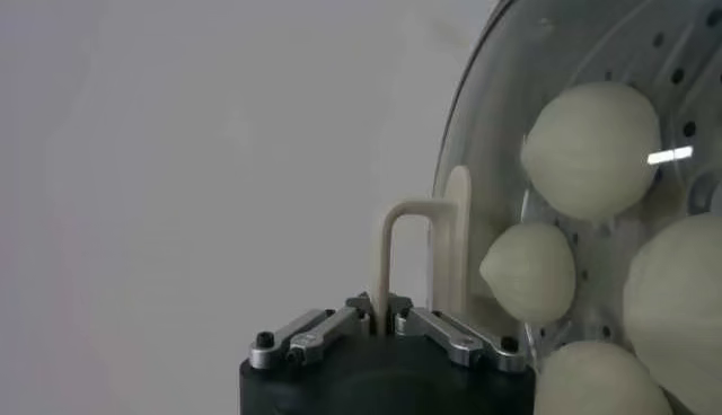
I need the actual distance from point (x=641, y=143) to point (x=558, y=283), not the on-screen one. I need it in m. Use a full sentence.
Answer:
Between point (x=641, y=143) and point (x=558, y=283), the distance is 0.10m.
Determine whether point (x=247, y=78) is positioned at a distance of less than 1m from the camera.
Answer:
Yes
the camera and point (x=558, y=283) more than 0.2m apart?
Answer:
Yes
